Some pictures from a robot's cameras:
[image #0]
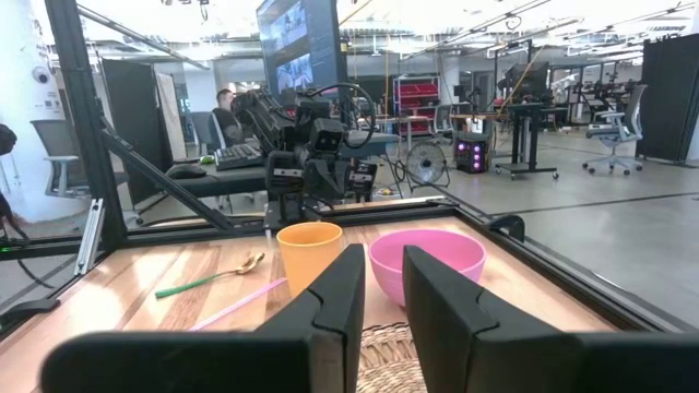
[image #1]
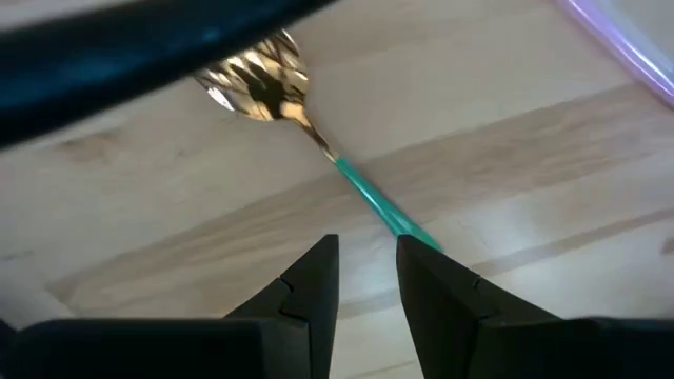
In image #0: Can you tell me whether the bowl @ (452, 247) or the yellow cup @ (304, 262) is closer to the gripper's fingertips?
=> yellow cup
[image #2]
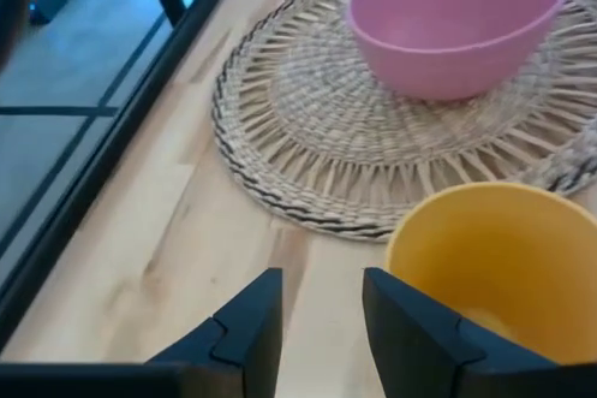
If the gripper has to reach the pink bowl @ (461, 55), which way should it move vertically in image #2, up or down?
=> up
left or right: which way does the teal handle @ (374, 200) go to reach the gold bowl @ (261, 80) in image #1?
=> left
